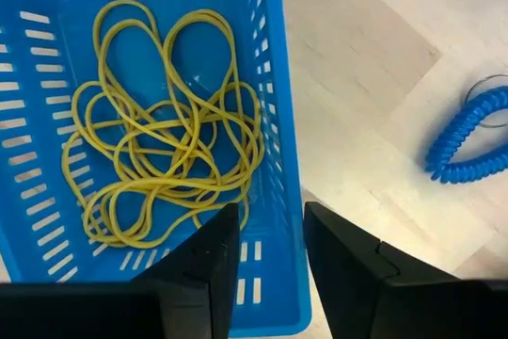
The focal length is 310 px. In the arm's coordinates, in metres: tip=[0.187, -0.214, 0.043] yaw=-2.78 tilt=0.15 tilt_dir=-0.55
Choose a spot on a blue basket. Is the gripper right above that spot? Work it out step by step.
Blue basket: pixel (12, 127)
Spot straight below the gripper: (278, 219)
Gap right in the image ≈ -0.104 m
Gap up in the image ≈ 0.031 m
Image right, in the arm's axes = (cos(yaw), sin(yaw)) = (cos(-2.78), sin(-2.78)) = (-0.935, -0.354)
Image up, in the arm's axes = (-sin(yaw), cos(yaw)) = (0.354, -0.935)
Move = gap right × image right + gap up × image up = -0.104 × (-0.935, -0.354) + 0.031 × (0.354, -0.935) = (0.108, 0.008) m
Target = tip + move = (0.187, -0.214) + (0.108, 0.008) = (0.295, -0.206) m
Length of the move = √(0.108² + 0.008²) = 0.108 m
Lined up (within 0.02 m)? 0.108 ≥ 0.02, so no
